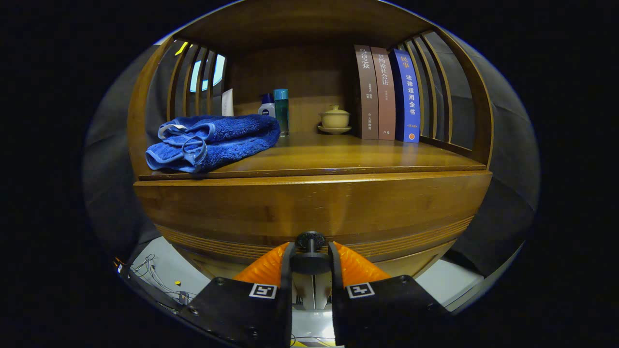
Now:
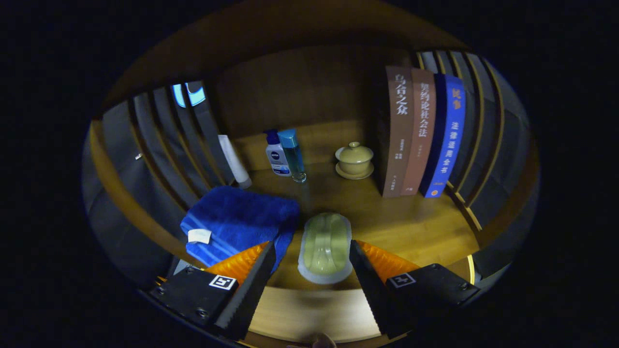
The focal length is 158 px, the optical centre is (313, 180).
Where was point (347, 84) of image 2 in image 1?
[332, 71]
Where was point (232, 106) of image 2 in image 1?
[240, 80]
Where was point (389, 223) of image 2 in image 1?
[372, 145]
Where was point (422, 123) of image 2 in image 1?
[383, 76]
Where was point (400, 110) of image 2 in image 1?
[364, 66]
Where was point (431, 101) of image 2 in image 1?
[387, 63]
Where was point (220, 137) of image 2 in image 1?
[224, 94]
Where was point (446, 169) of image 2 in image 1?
[414, 111]
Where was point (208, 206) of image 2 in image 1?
[192, 119]
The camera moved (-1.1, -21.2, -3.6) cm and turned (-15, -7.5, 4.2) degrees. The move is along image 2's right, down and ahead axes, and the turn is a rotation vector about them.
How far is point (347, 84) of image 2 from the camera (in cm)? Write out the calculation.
Same point in image 1: (332, 71)
Lens distortion: too large to triangulate
Depth: about 27.6 cm
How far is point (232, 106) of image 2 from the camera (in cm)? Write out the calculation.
Same point in image 1: (240, 80)
Lens distortion: too large to triangulate
Depth: about 31.7 cm
